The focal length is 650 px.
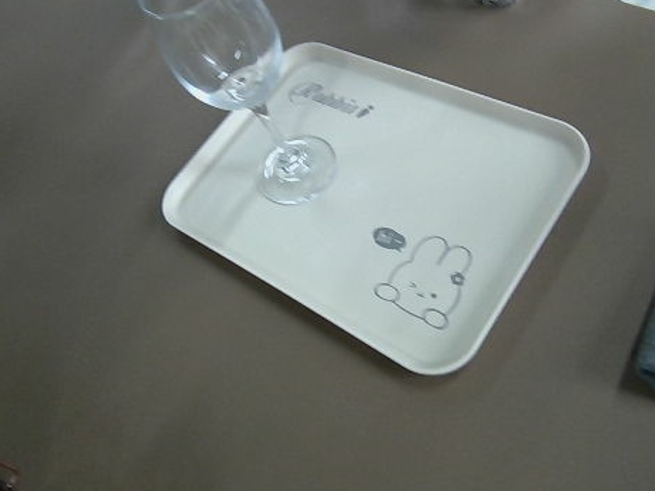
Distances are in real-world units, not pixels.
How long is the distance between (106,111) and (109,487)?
0.381m

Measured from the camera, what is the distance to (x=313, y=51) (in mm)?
617

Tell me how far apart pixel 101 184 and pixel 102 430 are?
9.47 inches

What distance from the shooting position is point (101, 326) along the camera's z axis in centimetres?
54.1

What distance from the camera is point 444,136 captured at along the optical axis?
525 mm

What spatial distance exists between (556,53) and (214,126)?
1.026 ft

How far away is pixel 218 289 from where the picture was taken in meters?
0.523

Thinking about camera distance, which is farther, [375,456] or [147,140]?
[147,140]

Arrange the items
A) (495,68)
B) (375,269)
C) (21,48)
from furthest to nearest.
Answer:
(21,48), (495,68), (375,269)

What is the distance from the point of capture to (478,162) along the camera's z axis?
50.3cm

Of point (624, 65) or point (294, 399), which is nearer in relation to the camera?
point (294, 399)

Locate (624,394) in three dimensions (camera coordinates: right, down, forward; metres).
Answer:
(0.178, 0.089, 0.391)

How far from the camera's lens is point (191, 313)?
520mm

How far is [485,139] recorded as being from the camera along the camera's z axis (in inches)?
20.13

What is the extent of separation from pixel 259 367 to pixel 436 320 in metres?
0.132

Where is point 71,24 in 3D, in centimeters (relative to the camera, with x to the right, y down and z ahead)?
(-30.7, -26.5, 78.4)

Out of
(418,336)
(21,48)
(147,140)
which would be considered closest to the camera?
(418,336)

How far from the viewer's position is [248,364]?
48.2 centimetres

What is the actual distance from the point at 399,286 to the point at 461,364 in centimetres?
7.7

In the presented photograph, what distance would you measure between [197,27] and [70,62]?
0.421m

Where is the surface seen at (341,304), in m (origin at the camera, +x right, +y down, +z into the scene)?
(0.010, 0.043, 0.478)

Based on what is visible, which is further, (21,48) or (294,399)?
(21,48)

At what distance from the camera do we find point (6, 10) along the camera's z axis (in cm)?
84.7
